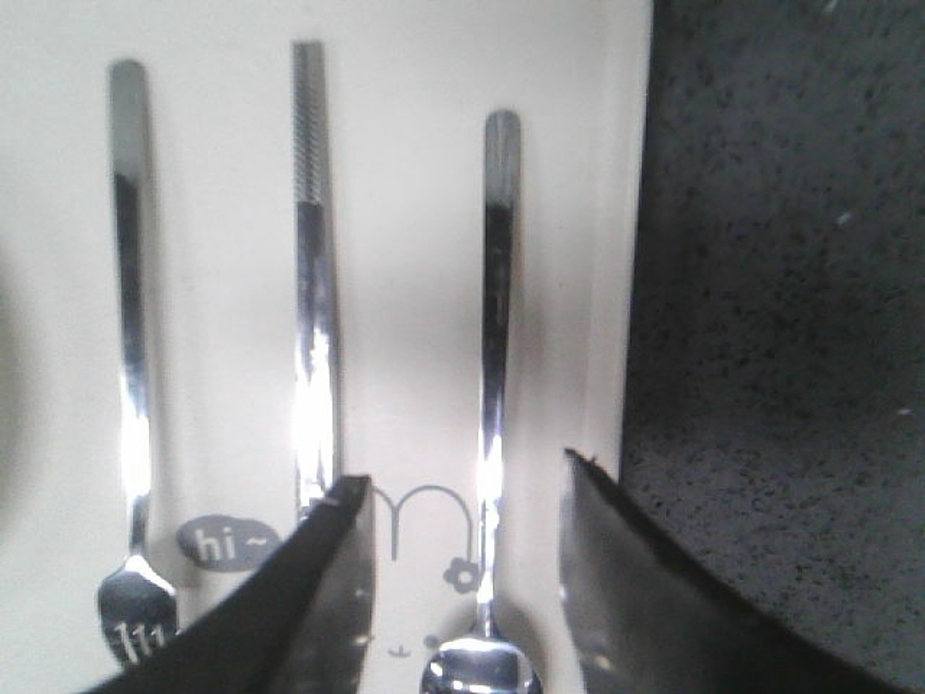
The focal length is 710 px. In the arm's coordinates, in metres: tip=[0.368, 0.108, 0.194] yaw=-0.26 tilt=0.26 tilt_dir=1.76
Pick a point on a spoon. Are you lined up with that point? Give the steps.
Spoon: pixel (495, 363)
Going straight down, the gripper lands at: (508, 403)
Gap right in the picture ≈ -0.003 m
Gap up in the picture ≈ 0.012 m
Picture right, in the arm's axes = (cos(yaw), sin(yaw)) = (cos(-0.26), sin(-0.26)) = (0.966, -0.257)
Picture up, in the arm's axes = (-sin(yaw), cos(yaw)) = (0.257, 0.966)
Move = gap right · picture right + gap up · picture up = -0.003 · (0.966, -0.257) + 0.012 · (0.257, 0.966) = (0.000, 0.012) m
Target = tip + move = (0.368, 0.108) + (0.000, 0.012) = (0.368, 0.120) m
Distance to move = √(0.000² + 0.012²) = 0.012 m
Lined up (within 0.02 m)? 0.012 < 0.02, so yes
